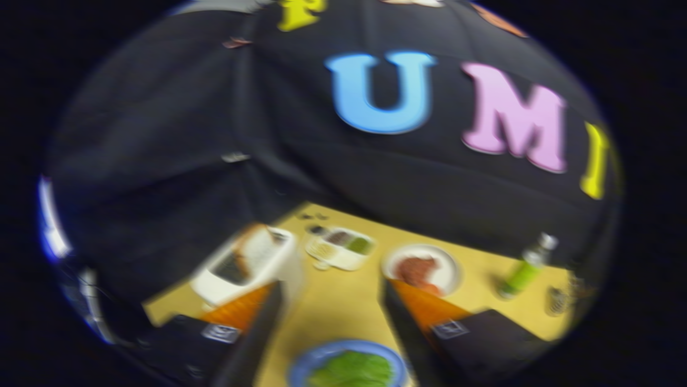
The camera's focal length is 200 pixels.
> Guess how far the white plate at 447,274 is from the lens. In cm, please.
41.8
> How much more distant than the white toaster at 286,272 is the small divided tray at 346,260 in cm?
16.1
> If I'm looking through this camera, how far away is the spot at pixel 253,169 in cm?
92.8
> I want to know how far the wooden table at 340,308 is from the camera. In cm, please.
35.2
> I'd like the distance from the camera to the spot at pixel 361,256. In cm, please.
49.8
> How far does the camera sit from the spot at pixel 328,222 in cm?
69.5
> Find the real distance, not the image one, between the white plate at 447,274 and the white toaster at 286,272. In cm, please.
38.9
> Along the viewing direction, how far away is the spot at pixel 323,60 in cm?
55.5
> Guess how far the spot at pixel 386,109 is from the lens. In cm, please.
54.4
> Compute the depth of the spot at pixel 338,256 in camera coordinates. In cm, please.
50.0
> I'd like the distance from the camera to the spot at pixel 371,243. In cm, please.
55.4
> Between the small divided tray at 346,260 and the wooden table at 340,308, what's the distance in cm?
15.5
